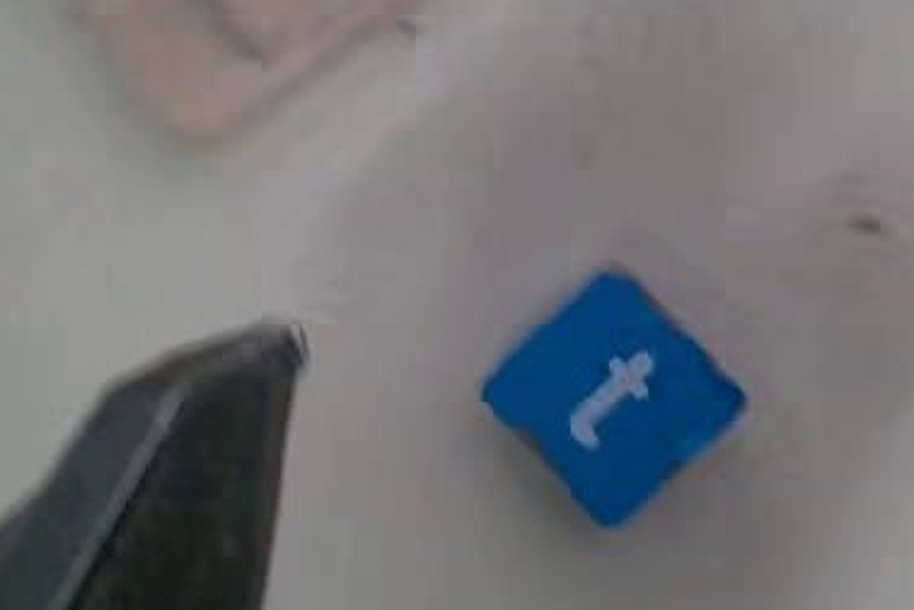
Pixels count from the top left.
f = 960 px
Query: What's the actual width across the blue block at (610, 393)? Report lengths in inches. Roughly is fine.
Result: roughly 1 inch
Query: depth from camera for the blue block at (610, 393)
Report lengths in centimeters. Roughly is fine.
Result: Maybe 14 centimeters.
